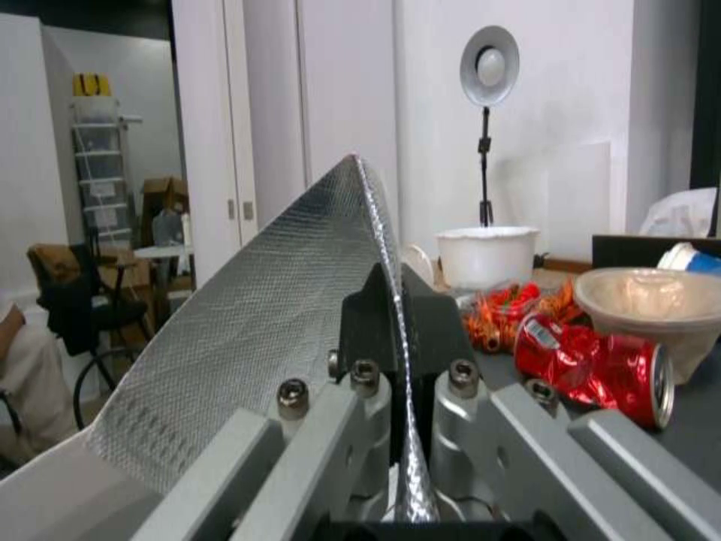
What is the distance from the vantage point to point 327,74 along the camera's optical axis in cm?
121.7

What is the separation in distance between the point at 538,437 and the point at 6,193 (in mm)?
3824

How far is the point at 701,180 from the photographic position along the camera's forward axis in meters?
0.804

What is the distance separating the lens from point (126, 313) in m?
2.396

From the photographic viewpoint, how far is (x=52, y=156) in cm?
286.7

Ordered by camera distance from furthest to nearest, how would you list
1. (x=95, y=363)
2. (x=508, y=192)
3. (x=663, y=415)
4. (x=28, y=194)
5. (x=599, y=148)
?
(x=28, y=194), (x=95, y=363), (x=508, y=192), (x=599, y=148), (x=663, y=415)

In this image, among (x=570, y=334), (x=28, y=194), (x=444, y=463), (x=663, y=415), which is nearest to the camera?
(x=444, y=463)

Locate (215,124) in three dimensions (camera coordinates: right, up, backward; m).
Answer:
(-0.423, 0.321, -1.041)

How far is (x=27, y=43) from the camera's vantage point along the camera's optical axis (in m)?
2.751

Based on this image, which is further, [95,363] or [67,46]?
[67,46]

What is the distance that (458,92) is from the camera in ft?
4.133

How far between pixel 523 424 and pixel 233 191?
1093 mm

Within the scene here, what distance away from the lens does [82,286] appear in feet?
7.046

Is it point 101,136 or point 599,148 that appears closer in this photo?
point 599,148

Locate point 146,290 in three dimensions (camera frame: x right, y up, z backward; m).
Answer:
(-1.848, -0.108, -3.103)

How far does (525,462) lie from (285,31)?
123.7 cm

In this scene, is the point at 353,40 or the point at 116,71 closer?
the point at 353,40

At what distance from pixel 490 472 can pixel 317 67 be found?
1.242m

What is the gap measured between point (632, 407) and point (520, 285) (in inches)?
19.41

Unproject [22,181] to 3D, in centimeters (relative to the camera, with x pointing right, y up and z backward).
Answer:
(-260.9, 53.2, -277.2)

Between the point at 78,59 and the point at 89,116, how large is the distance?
202.3cm

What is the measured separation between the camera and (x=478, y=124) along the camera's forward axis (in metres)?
1.192

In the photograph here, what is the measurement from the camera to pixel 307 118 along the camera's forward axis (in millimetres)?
1186
